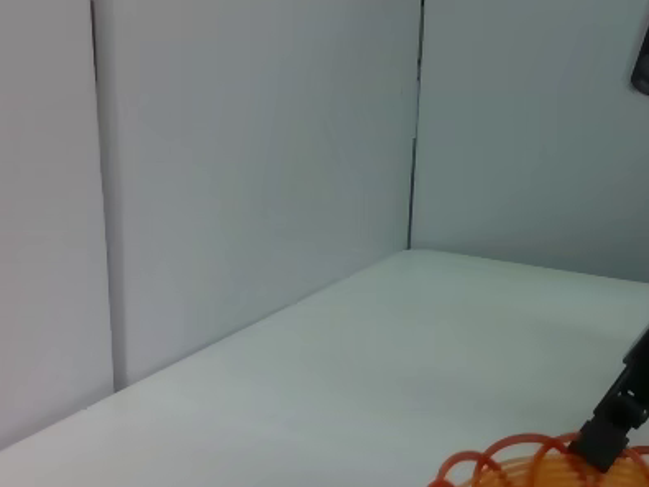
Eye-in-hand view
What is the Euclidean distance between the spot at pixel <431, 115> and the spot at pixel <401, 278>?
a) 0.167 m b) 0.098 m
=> a) 0.167 m
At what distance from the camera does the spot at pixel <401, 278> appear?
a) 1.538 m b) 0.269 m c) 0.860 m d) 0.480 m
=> c) 0.860 m
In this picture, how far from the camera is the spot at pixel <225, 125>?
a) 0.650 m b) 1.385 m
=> a) 0.650 m
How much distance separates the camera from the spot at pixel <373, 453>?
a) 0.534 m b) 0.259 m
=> a) 0.534 m
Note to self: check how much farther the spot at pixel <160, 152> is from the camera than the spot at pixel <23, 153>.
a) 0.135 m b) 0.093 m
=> b) 0.093 m
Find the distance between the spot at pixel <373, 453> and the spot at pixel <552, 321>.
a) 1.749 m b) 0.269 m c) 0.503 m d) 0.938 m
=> b) 0.269 m
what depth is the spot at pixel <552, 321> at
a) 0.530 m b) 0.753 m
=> b) 0.753 m
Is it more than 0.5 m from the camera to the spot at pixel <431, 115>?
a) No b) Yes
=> b) Yes
